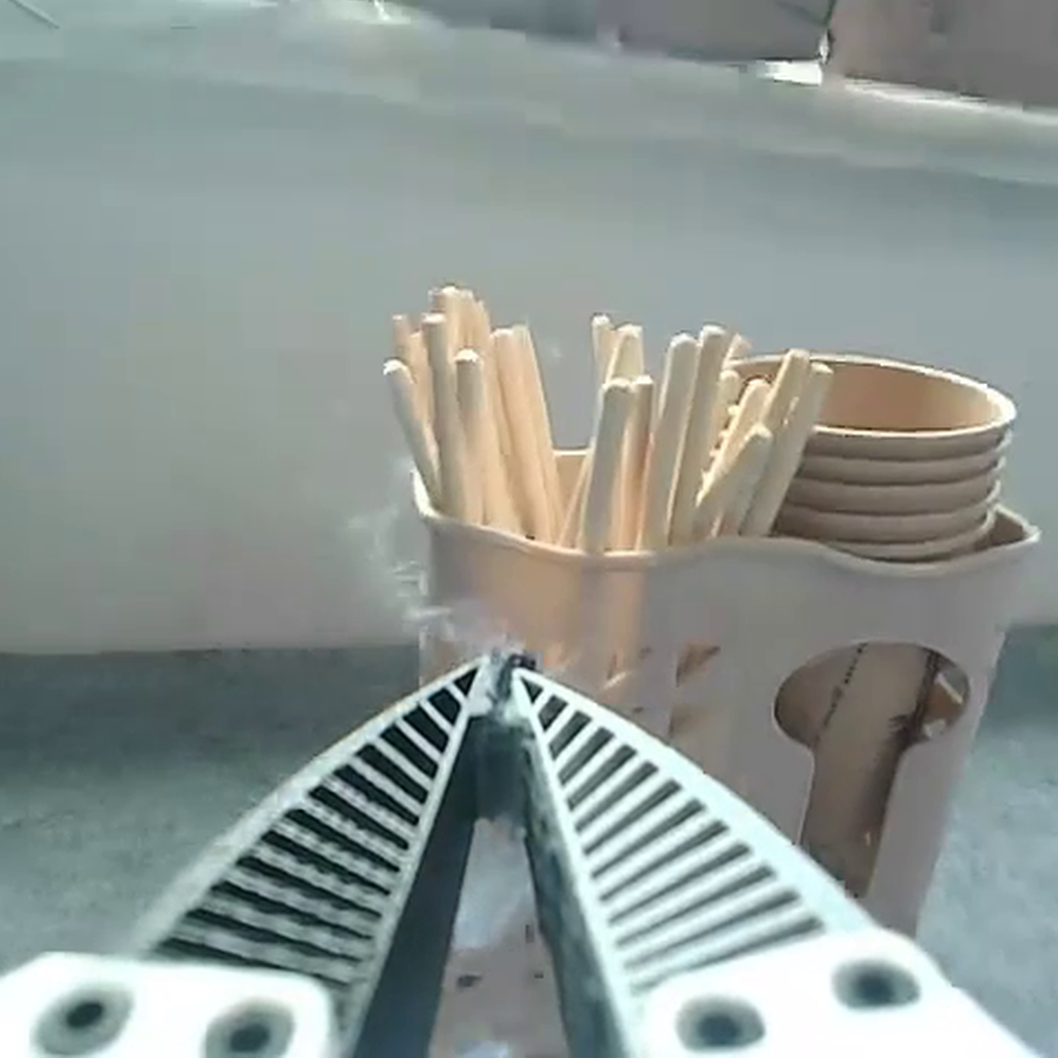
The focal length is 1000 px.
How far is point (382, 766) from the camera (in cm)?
10.9
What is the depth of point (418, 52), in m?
0.385
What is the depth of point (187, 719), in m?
0.420
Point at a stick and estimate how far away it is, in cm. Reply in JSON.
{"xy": [806, 413], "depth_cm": 20.6}
